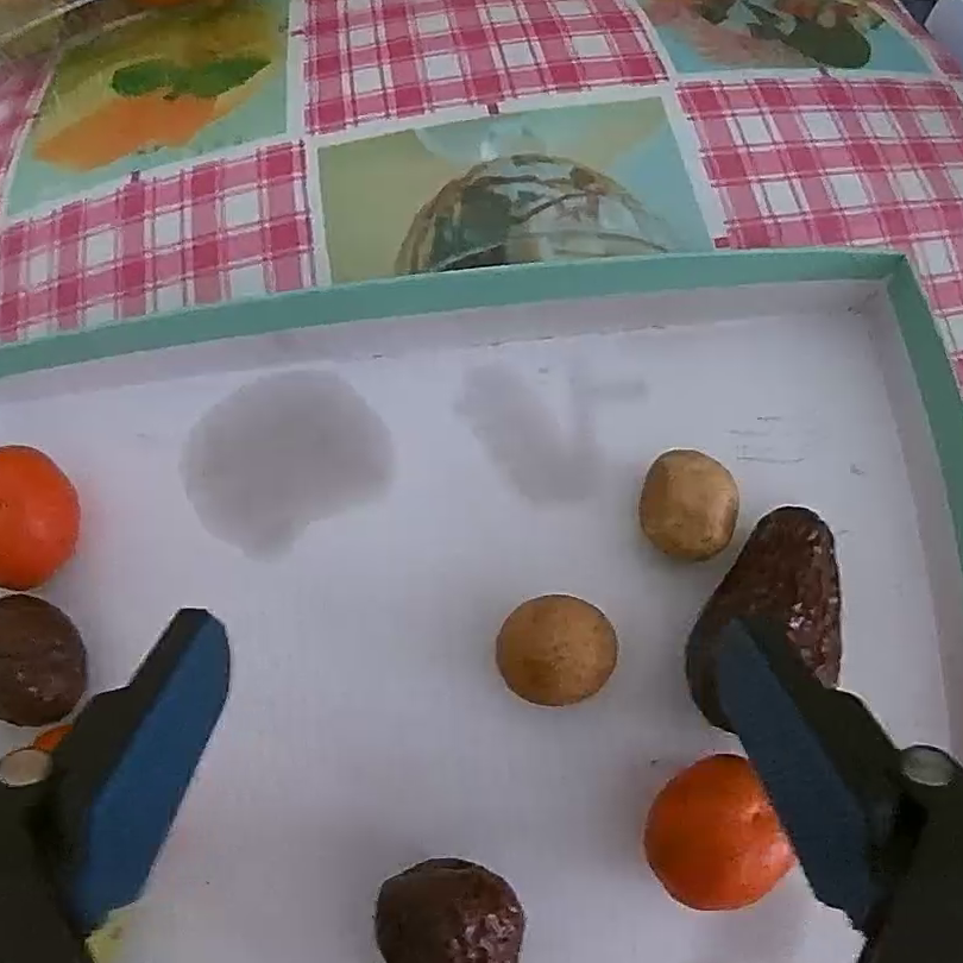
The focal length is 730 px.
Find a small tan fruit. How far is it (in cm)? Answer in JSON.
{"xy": [554, 649], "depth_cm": 15.1}
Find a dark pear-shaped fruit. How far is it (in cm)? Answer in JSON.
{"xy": [455, 958], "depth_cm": 12.0}
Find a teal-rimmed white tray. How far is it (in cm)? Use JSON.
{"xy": [935, 370], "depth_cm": 16.4}
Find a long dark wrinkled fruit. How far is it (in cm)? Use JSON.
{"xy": [780, 596], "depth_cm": 14.5}
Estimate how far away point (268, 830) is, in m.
0.158
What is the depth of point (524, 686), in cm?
15.5
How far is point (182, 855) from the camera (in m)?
0.155
